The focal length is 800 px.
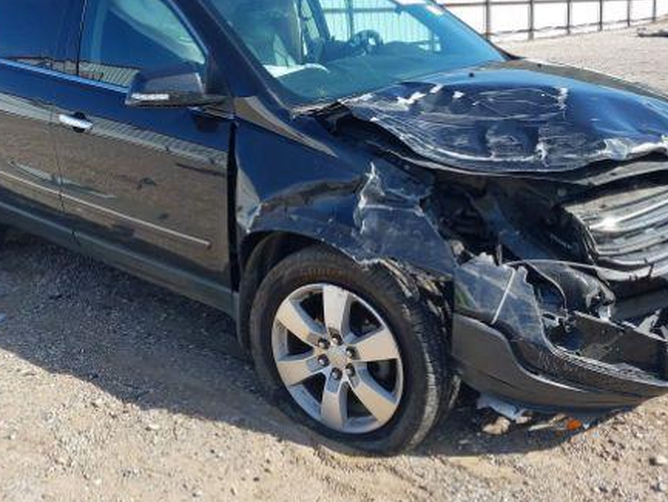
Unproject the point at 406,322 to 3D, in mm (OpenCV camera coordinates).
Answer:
(261, 254, 2890)

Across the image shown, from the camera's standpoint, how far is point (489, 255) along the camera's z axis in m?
2.85

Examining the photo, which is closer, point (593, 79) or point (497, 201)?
point (497, 201)

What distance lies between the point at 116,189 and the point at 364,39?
1439 millimetres

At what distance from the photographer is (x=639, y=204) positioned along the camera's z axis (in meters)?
3.03

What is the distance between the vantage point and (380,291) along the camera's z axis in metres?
2.91

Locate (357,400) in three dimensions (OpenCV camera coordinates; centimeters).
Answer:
(10, 62, 333)

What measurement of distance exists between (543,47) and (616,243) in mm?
22259

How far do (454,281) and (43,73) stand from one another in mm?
2603

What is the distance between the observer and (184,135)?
3.50m

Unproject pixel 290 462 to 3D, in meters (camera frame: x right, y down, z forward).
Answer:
(-0.17, 0.84, 3.21)

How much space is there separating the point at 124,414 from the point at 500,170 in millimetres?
1955

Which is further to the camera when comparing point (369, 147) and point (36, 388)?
point (36, 388)

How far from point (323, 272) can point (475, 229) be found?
0.60m

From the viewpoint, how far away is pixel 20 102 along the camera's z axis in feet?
14.1

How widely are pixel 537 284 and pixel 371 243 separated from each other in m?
0.61

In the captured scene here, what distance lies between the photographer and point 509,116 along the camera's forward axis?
310 centimetres

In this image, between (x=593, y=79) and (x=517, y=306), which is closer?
(x=517, y=306)

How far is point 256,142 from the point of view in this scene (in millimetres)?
3265

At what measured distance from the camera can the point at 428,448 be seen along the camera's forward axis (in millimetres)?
3264

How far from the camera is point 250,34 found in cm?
354
